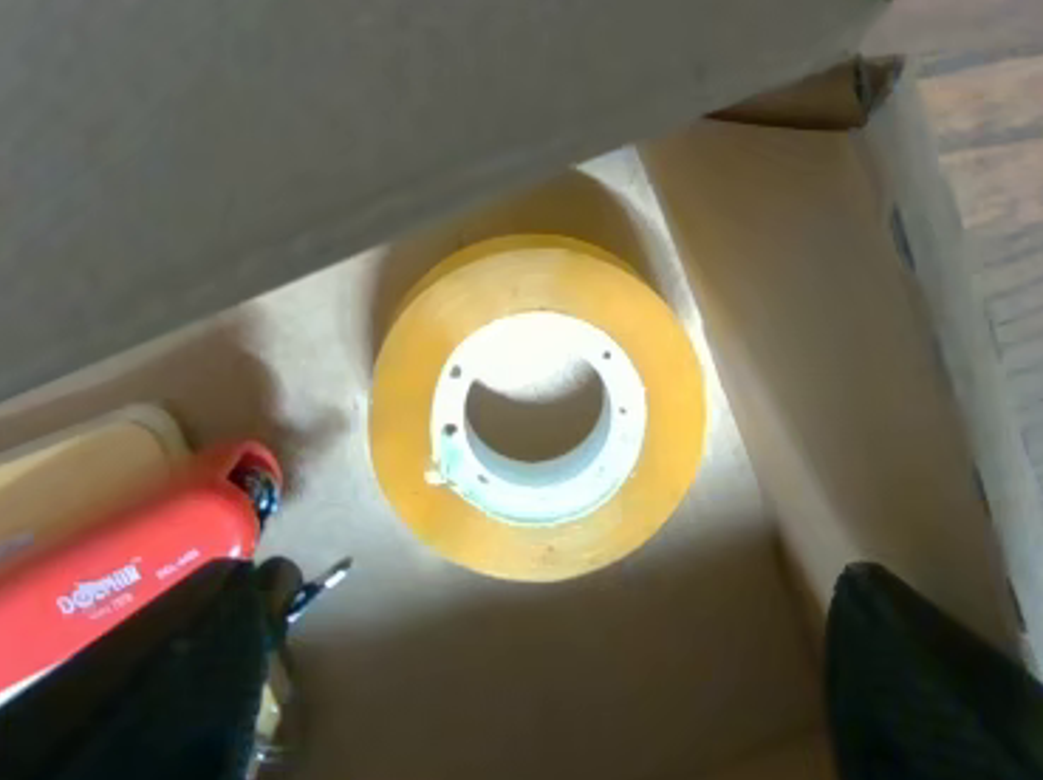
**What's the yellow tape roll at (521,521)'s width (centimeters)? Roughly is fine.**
6 cm

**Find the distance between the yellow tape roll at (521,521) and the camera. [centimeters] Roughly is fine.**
15 cm

